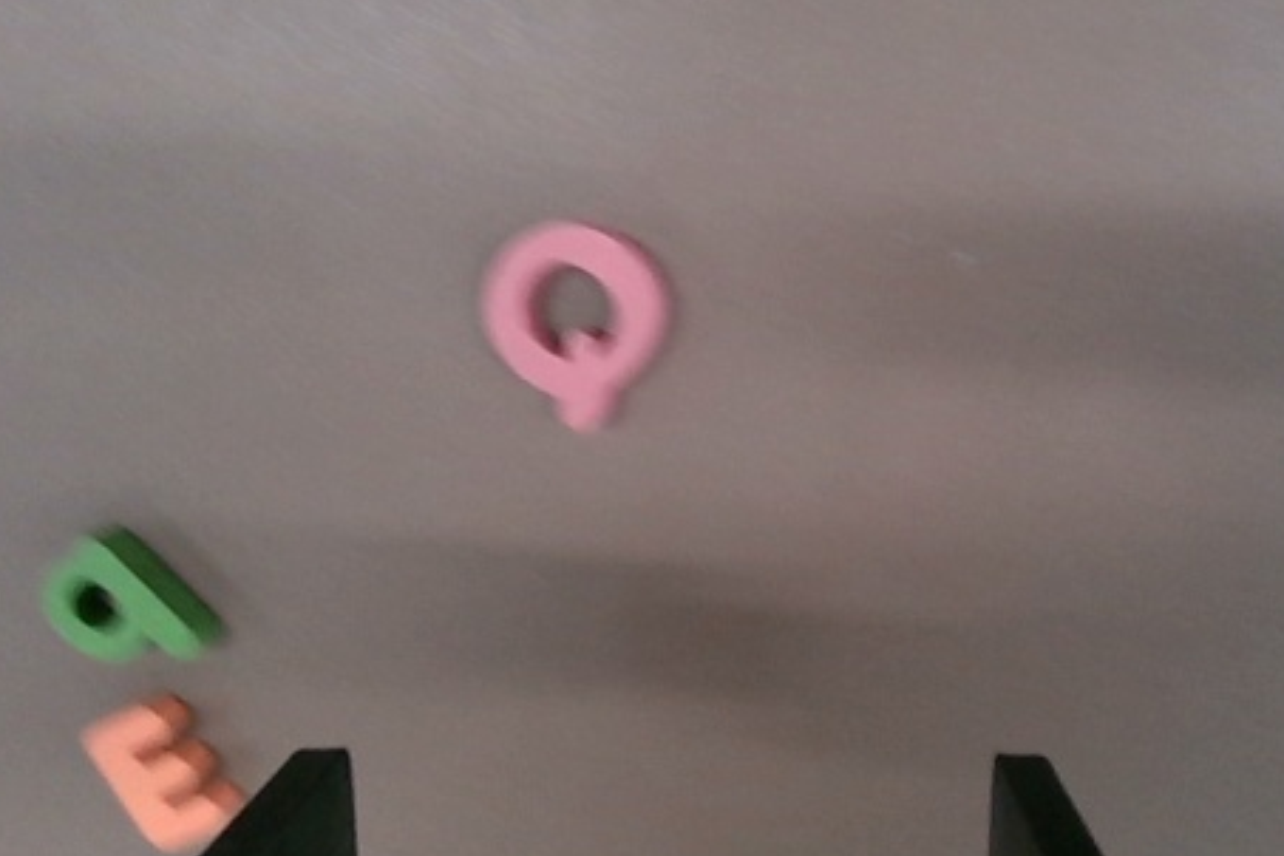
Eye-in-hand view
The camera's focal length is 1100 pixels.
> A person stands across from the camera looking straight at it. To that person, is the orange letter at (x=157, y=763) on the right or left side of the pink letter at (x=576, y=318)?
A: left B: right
B
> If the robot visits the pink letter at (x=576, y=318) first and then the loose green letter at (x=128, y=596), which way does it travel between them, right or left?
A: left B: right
A
